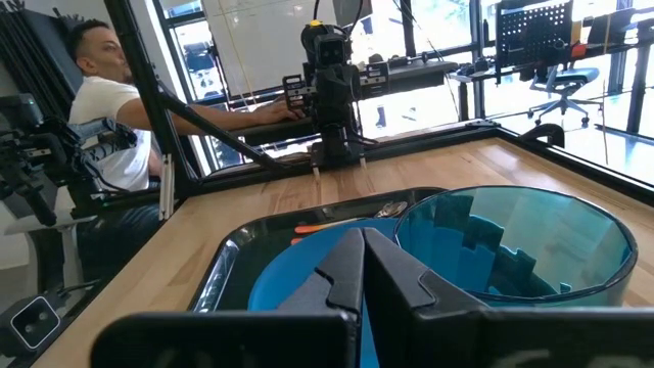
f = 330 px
need distance point (x=240, y=32) to point (x=324, y=80)
1. 10 feet
2. 5 feet
3. 7 feet
4. 4 feet
1
Which is the closer of the two, point (x=324, y=80) or point (x=27, y=29)?
1. point (x=324, y=80)
2. point (x=27, y=29)
1
Give me the depth of point (x=264, y=90).
1. 6 feet
2. 11 feet
2
Which has the larger depth value, point (x=590, y=190) or point (x=250, y=31)?
1. point (x=250, y=31)
2. point (x=590, y=190)
1
Give the 3D distance separating point (x=590, y=190) and point (x=600, y=118).
1. 8 feet
2. 4 feet
3. 5 feet
4. 12 feet
4
Can you tell how far point (x=600, y=118) is from the camera?
1. 6 feet
2. 11 feet
2
